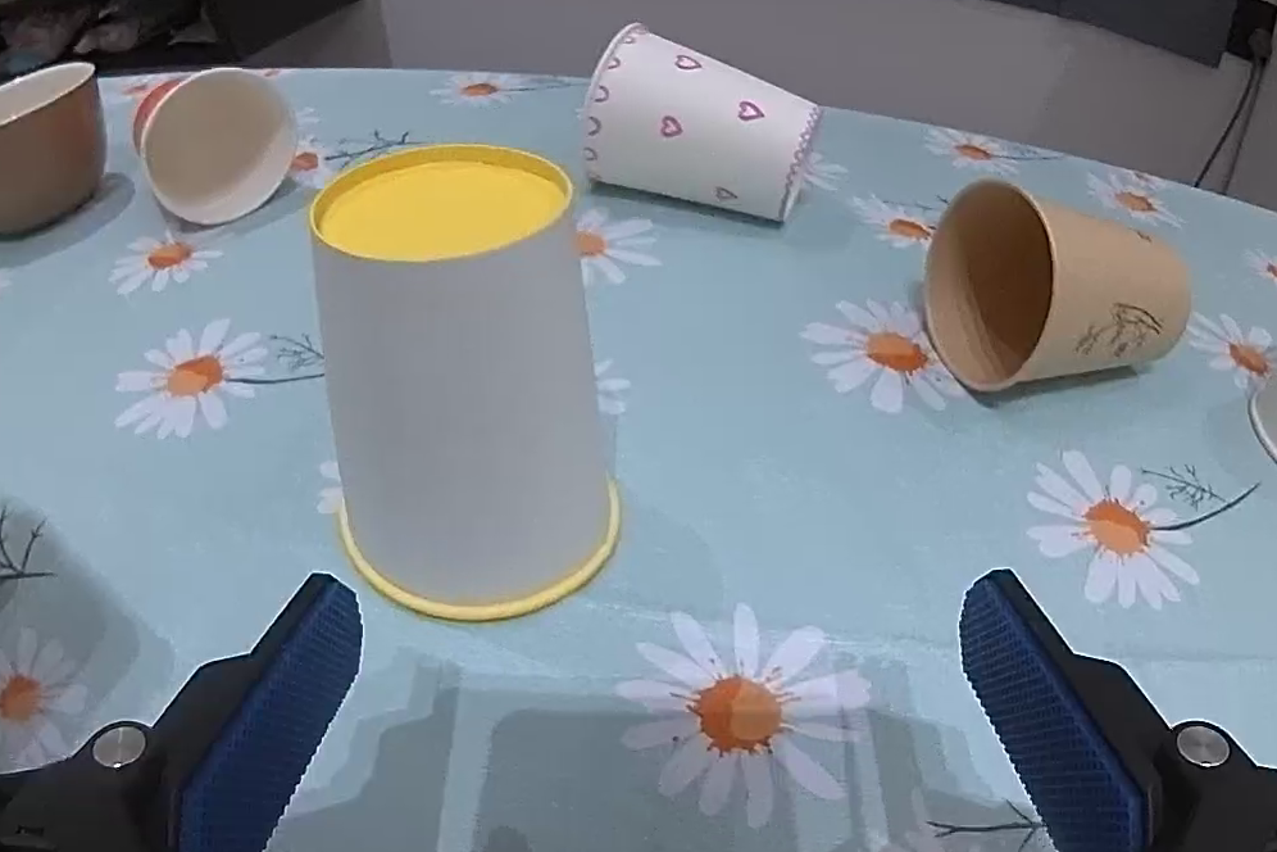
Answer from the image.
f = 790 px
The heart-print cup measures 63 mm across.
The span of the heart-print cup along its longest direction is 93 mm.
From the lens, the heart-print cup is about 310 mm away.
